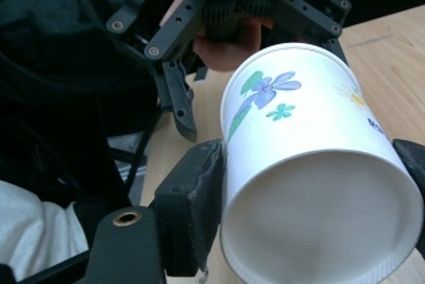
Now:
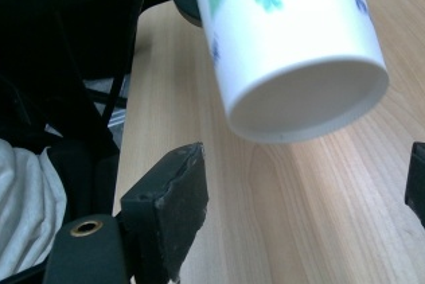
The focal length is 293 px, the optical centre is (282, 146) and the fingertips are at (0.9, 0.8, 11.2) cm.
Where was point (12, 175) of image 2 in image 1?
[43, 226]
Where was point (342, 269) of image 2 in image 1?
out of view
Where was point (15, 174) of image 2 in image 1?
[45, 226]
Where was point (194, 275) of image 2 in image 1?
out of view
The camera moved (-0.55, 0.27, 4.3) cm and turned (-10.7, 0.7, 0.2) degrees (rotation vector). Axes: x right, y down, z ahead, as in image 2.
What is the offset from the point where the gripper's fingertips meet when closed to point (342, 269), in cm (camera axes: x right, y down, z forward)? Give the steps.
Same point in image 1: out of view, so can't triangulate
Depth: about 17.6 cm
Right of the camera = (x - centre x) * depth / focal length = (342 - 282) * 17.6 / 293 = 3.6 cm
Down from the camera = (y - centre y) * depth / focal length = (269 - 146) * 17.6 / 293 = 7.4 cm
From the fingertips = (right, down, depth) - fingertips = (3.6, 7.4, 17.6) - (0.9, 0.8, 11.2) = (2.7, 6.6, 6.4) cm
If I closed now, would that point be between the fingertips? no
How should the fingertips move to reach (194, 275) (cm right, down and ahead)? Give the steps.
Same point in image 1: out of view, so can't triangulate
Depth: about 19.2 cm
Right of the camera = (x - centre x) * depth / focal length = (194 - 282) * 19.2 / 293 = -5.8 cm
Down from the camera = (y - centre y) * depth / focal length = (275 - 146) * 19.2 / 293 = 8.5 cm
From the fingertips = (right, down, depth) - fingertips = (-5.8, 8.5, 19.2) - (0.9, 0.8, 11.2) = (-6.7, 7.7, 8.0) cm
If I closed now, would that point be between the fingertips? no
